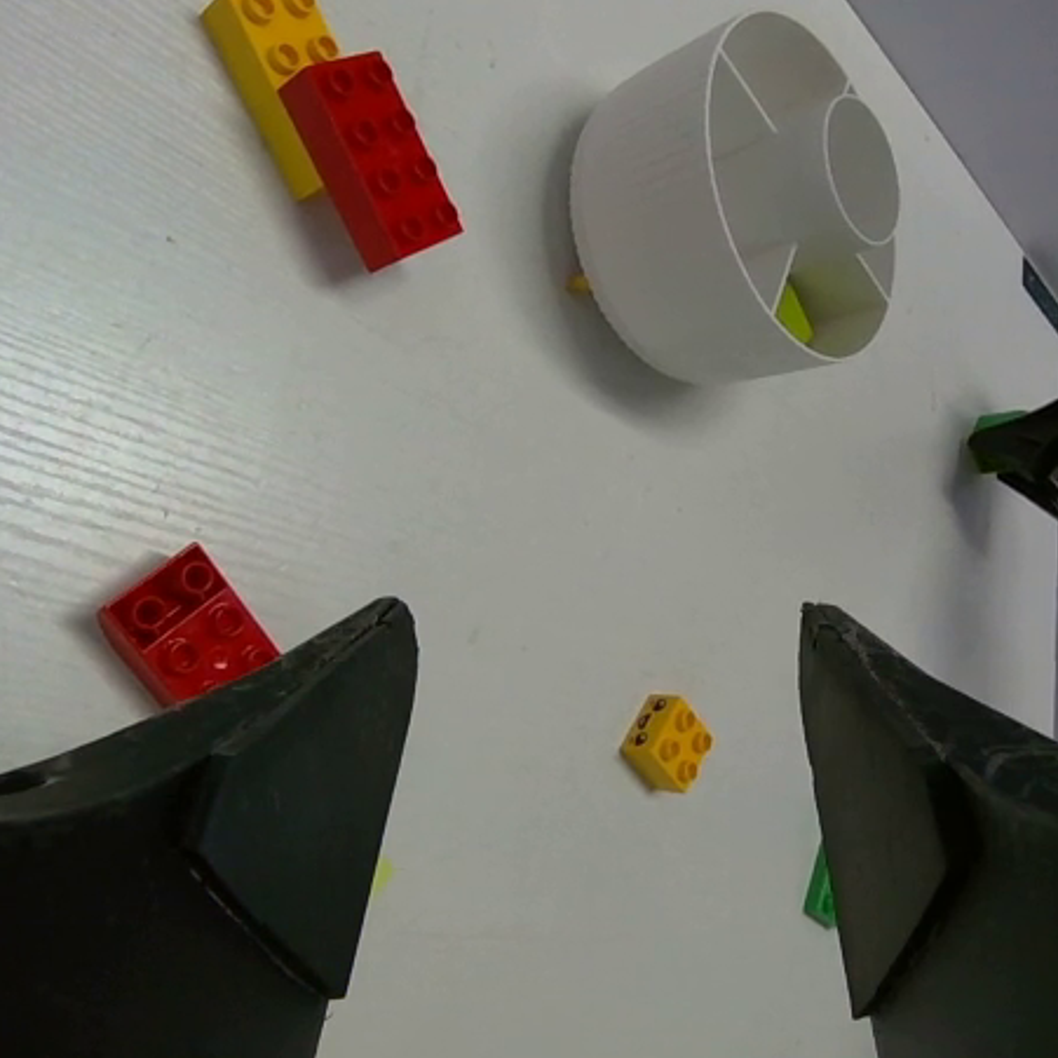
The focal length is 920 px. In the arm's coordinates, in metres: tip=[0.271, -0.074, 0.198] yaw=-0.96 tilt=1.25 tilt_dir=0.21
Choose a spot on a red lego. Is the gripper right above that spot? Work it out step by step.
Red lego: pixel (355, 123)
Going straight down, the gripper lands at: (170, 648)
Offset right in the picture ≈ 0.030 m
Offset up in the picture ≈ 0.165 m
Picture right, in the arm's axes = (cos(yaw), sin(yaw)) = (cos(-0.96), sin(-0.96)) = (0.574, -0.819)
Picture up, in the arm's axes = (-sin(yaw), cos(yaw)) = (0.819, 0.574)
Move = offset right * picture right + offset up * picture up = 0.030 * (0.574, -0.819) + 0.165 * (0.819, 0.574) = (0.152, 0.070) m
Target = tip + move = (0.271, -0.074) + (0.152, 0.070) = (0.423, -0.004) m
Distance to move = sqrt(0.152^2 + 0.070^2) = 0.167 m
Lined up (within 0.02 m)? 0.167 >= 0.02, so no
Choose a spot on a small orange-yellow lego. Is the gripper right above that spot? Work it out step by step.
Small orange-yellow lego: pixel (667, 744)
Going straight down, the gripper lands at: (170, 648)
Offset right in the picture ≈ 0.214 m
Offset up in the picture ≈ -0.035 m
Picture right, in the arm's axes = (cos(yaw), sin(yaw)) = (cos(-0.96), sin(-0.96)) = (0.574, -0.819)
Picture up, in the arm's axes = (-sin(yaw), cos(yaw)) = (0.819, 0.574)
Move = offset right * picture right + offset up * picture up = 0.214 * (0.574, -0.819) + (-0.035) * (0.819, 0.574) = (0.094, -0.195) m
Target = tip + move = (0.271, -0.074) + (0.094, -0.195) = (0.365, -0.269) m
Distance to move = sqrt(0.094^2 + (-0.195)^2) = 0.216 m
Lined up (within 0.02 m)? 0.216 >= 0.02, so no
